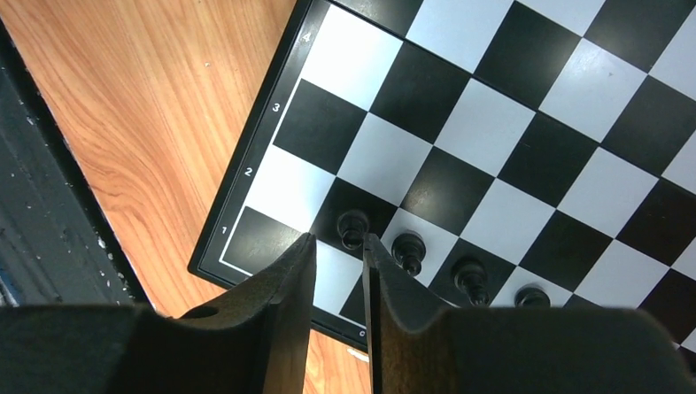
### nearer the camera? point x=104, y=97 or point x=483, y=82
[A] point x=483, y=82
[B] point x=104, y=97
A

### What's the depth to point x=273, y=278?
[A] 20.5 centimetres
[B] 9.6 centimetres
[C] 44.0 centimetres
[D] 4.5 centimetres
B

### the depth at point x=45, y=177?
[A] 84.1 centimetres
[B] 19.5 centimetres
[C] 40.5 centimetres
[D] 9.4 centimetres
B

